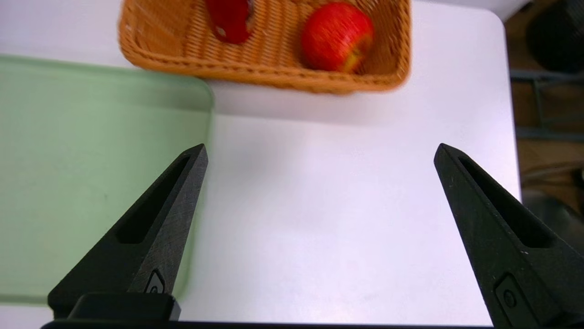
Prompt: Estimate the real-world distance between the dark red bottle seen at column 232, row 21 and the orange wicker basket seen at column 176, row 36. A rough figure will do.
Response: 0.08 m

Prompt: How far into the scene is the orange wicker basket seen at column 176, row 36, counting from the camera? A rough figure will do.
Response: 0.37 m

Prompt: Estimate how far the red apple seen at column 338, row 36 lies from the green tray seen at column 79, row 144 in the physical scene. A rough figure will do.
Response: 0.32 m

